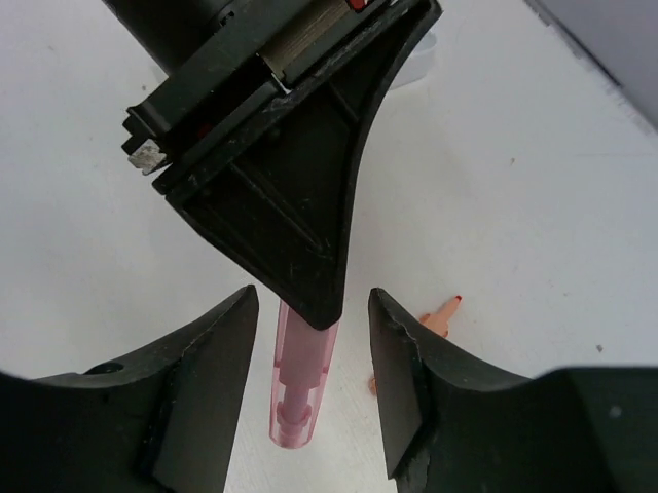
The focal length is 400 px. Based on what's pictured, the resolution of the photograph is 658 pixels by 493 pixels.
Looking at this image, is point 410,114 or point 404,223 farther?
point 410,114

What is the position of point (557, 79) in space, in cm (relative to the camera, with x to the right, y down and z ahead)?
(27.6, -20.9, 48.1)

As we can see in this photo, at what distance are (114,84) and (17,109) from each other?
0.324 feet

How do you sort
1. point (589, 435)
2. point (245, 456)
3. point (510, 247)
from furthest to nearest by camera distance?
point (510, 247) > point (245, 456) > point (589, 435)

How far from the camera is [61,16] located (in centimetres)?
46.2

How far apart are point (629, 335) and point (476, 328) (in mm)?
148

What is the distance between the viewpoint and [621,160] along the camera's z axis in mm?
445

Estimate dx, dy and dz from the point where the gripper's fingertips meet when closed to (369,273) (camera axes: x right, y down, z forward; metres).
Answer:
(0.044, 0.003, 0.229)

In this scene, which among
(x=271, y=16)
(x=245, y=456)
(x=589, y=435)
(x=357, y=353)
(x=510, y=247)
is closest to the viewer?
(x=589, y=435)

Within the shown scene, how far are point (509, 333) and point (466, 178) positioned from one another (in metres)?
0.164

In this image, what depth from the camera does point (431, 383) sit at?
6.7cm

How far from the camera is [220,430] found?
0.327ft

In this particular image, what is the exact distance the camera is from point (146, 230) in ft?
1.241

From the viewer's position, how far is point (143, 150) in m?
0.111

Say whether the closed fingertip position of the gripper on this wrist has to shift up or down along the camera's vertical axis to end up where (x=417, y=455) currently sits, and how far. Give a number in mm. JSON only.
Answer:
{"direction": "down", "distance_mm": 20}

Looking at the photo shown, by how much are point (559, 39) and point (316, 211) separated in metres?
0.533

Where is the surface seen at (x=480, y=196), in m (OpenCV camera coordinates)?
(0.157, -0.058, 0.416)

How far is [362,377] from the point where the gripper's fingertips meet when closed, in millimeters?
218

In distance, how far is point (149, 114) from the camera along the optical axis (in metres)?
0.109

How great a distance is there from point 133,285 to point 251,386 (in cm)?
14.0

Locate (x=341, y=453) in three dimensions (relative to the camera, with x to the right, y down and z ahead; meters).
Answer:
(0.010, 0.162, 0.323)

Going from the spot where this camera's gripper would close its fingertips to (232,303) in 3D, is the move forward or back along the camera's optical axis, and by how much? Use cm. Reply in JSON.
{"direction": "back", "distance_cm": 2.5}

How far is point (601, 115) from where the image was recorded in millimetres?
466

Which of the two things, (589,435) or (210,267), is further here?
(210,267)

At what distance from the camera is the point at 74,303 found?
0.350 m

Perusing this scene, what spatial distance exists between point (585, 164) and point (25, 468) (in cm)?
52.1

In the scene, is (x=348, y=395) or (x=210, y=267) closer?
(x=348, y=395)
